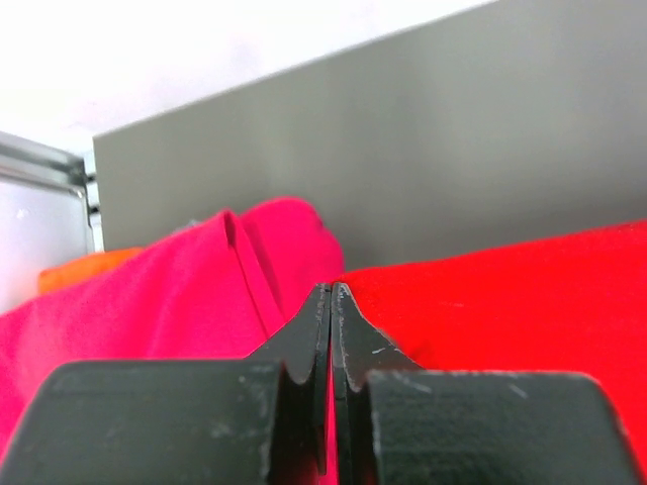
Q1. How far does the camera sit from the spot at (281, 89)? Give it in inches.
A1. 11 inches.

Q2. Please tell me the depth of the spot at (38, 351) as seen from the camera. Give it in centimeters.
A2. 22 centimeters.

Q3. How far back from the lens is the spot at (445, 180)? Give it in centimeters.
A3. 25 centimeters.

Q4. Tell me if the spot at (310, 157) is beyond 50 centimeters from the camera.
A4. No.

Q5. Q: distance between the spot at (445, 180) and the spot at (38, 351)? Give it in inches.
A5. 10 inches.

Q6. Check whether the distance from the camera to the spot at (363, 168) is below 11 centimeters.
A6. No.

